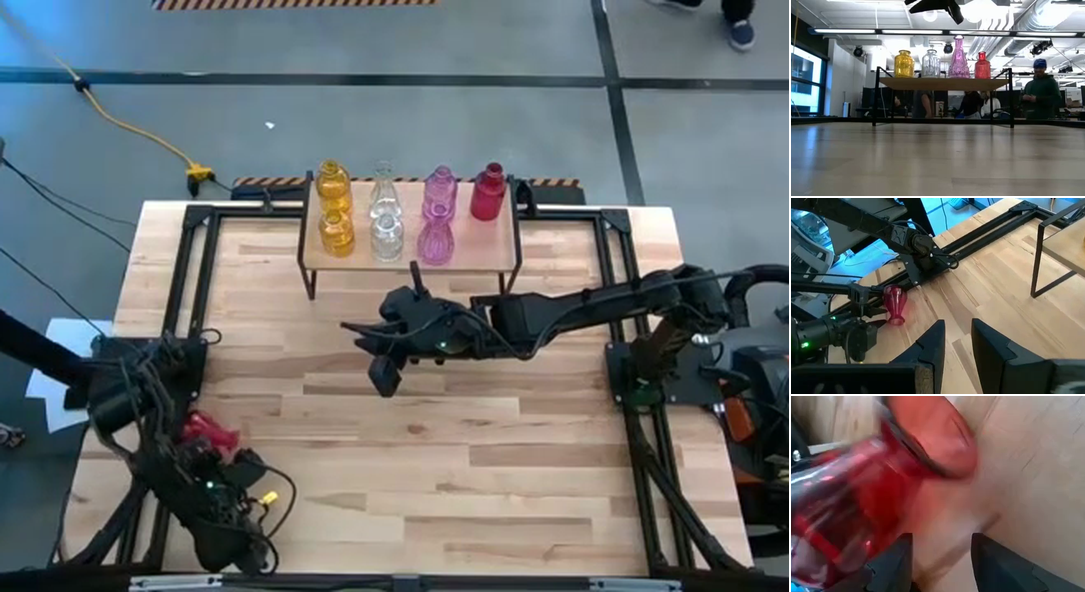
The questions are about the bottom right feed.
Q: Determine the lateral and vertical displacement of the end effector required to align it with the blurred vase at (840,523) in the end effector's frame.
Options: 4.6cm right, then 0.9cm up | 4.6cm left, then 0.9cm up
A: 4.6cm left, then 0.9cm up
